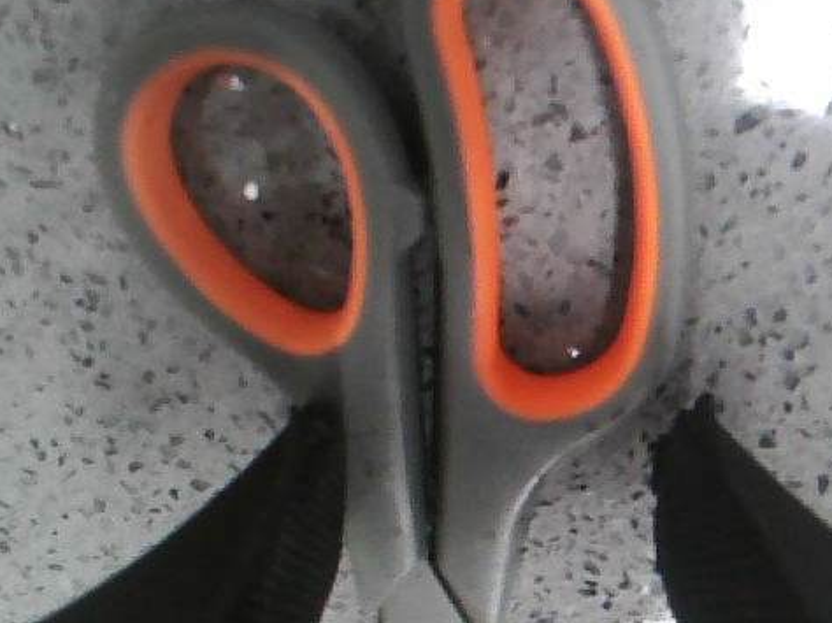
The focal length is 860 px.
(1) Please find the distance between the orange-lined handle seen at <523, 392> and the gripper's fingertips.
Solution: Approx. 11 mm.
